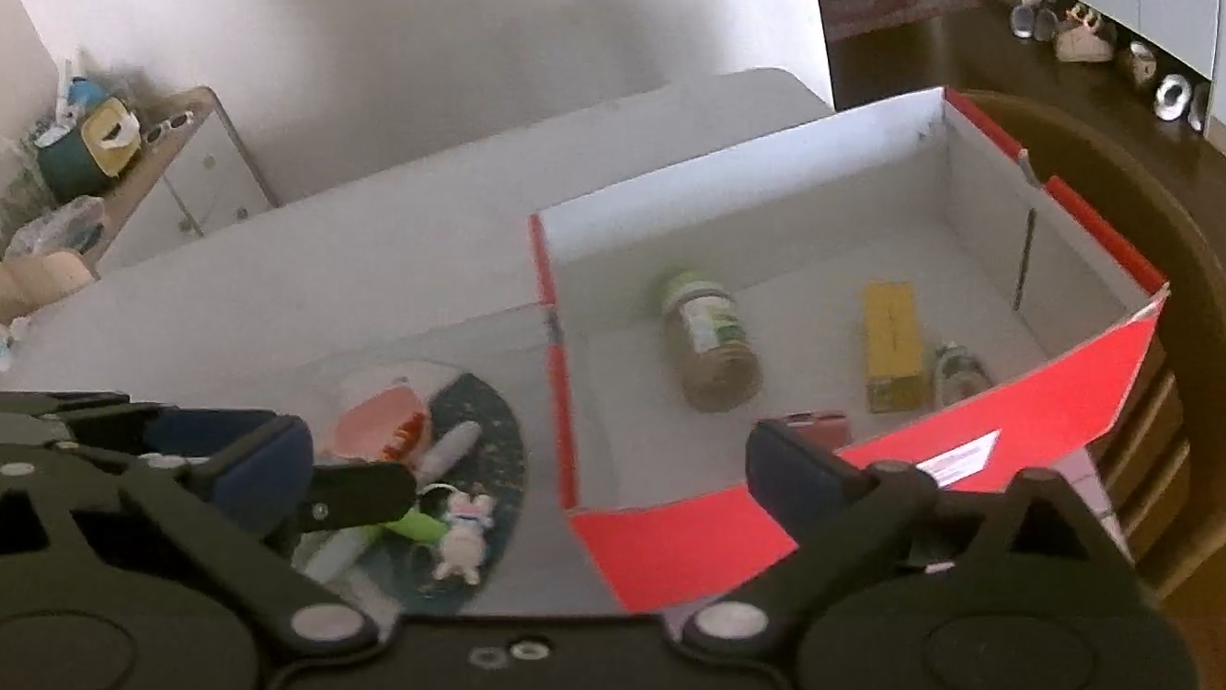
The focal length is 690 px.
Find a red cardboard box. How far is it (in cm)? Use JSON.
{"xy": [911, 188], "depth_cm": 41.0}
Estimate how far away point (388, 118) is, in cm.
141.2
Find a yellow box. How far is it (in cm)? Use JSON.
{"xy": [896, 350], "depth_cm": 32.7}
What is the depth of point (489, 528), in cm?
37.2
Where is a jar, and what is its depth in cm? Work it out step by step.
Pixel: (707, 345)
Opposite edges: (668, 355), (741, 326)
Size in pixels = √((741 − 668)² + (355 − 326)²) = 79 px
Physical size ≈ 4.5 cm
Distance = focal length × physical size / size in pixels = 690 × 4.5 / 79 = 39.3 cm
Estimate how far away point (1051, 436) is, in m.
0.249
